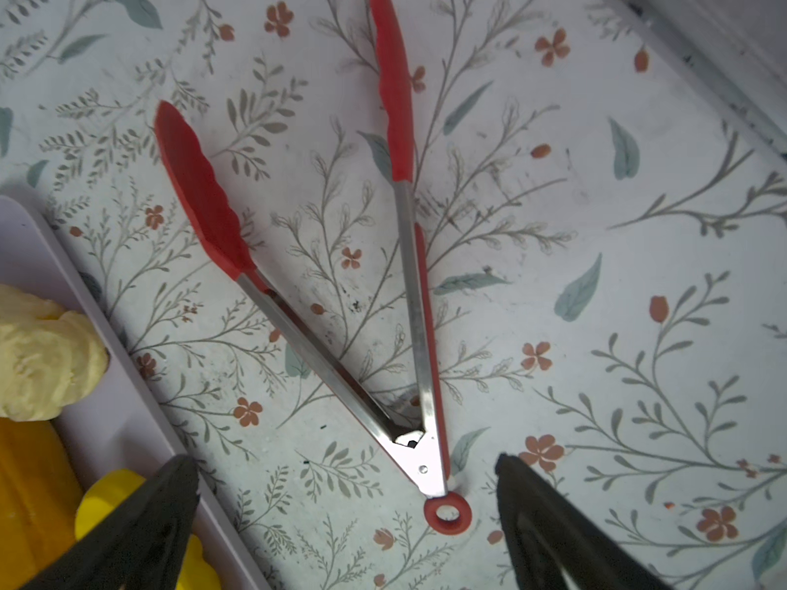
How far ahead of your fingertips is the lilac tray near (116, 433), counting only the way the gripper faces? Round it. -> Counting only the direction the gripper points, the lilac tray near (116, 433) is ahead of the jaw tips by 4 in.
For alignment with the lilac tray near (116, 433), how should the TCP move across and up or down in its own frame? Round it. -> In the end effector's frame, pointing the fingers straight at the lilac tray near (116, 433) calls for a shift of 6 in left and 4 in down.
